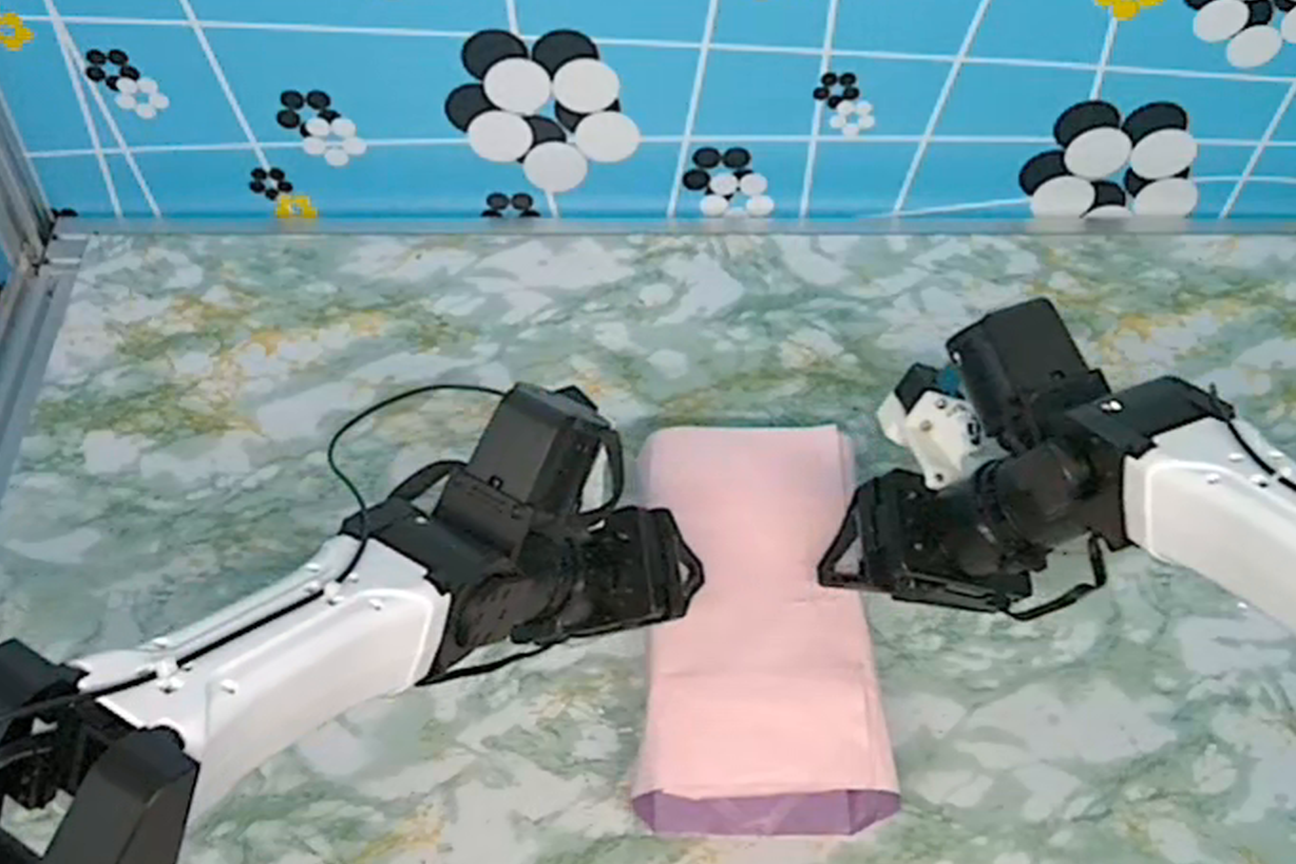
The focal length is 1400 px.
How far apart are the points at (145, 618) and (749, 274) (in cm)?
55.7
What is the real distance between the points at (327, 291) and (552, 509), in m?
0.52
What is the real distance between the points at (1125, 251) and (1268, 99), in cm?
16.8
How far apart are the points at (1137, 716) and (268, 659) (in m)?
0.64
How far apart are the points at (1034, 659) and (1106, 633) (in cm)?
6.0
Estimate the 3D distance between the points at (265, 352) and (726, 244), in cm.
40.3
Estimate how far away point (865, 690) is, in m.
0.86
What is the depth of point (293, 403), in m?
1.11
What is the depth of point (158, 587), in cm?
100.5
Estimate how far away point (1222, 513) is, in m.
0.61
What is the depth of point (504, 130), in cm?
119.8
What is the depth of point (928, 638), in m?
0.98
